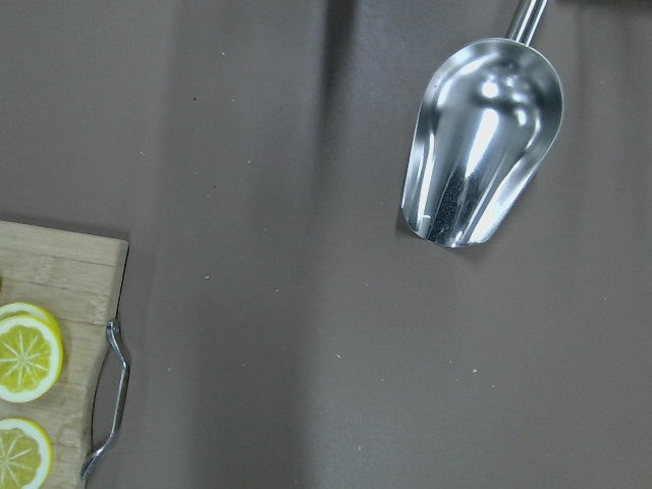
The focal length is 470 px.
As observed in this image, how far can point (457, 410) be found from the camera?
35.1cm

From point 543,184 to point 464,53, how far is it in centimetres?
11.8

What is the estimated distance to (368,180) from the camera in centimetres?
36.8

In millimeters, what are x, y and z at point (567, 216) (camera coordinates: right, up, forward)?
(184, 20, 360)

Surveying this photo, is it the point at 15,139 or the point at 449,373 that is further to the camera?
the point at 15,139

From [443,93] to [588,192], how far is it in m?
0.138

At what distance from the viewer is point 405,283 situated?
0.360 m

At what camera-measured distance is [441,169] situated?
1.119 feet

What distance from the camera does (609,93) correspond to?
0.367 meters

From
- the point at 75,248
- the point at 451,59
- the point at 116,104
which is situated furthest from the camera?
the point at 116,104

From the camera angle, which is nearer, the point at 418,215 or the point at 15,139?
the point at 418,215

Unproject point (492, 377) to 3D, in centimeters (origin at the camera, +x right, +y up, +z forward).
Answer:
(12.4, -10.1, 35.2)

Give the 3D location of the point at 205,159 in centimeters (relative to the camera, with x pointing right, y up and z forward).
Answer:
(-9.6, 6.6, 37.3)

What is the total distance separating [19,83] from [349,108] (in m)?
0.270

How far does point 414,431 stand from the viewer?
1.152 ft

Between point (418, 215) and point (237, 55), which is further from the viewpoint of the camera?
point (237, 55)

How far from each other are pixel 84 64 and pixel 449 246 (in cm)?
32.5

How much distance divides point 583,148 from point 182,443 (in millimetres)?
381

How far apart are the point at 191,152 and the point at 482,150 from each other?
222 millimetres

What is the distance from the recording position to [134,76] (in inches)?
14.96

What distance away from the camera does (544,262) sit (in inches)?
14.10

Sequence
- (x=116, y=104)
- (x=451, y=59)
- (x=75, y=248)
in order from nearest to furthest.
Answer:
(x=451, y=59)
(x=75, y=248)
(x=116, y=104)

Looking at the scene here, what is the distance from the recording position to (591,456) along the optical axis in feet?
1.133
